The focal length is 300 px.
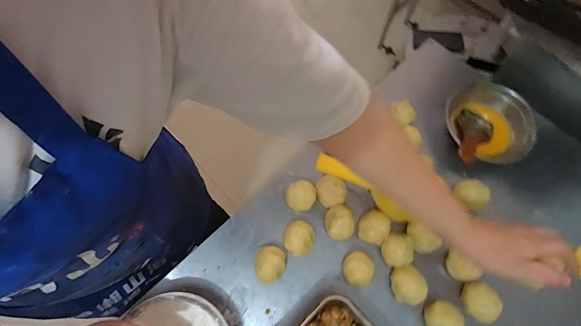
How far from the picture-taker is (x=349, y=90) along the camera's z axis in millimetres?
304

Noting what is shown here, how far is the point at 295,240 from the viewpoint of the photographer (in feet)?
1.68

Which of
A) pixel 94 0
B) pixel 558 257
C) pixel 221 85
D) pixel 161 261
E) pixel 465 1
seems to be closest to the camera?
pixel 94 0

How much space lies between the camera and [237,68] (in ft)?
0.80

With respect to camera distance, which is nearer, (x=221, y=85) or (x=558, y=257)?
(x=221, y=85)

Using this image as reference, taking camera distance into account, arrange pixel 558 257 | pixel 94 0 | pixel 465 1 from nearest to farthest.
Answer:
pixel 94 0
pixel 558 257
pixel 465 1

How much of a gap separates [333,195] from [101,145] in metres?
0.40

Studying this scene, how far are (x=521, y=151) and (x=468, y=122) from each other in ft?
0.33

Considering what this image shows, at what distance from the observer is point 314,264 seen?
1.762 feet

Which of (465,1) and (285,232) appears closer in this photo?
(285,232)

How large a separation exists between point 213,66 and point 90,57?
88mm

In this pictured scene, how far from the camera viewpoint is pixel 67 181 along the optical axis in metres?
0.20

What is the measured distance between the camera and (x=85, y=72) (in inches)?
7.13

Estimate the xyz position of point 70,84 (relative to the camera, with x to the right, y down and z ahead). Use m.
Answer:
(-0.130, -0.047, 0.180)

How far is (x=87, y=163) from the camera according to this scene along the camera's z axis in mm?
200

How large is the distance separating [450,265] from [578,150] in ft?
1.27

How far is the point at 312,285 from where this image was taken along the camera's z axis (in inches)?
20.73

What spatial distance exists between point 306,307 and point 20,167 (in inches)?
17.76

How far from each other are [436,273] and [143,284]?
0.60m

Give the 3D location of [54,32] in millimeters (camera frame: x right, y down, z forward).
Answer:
(-128, -71, 164)

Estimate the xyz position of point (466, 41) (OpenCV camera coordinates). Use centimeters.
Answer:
(58.2, -40.2, 100.2)

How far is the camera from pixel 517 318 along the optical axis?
498mm
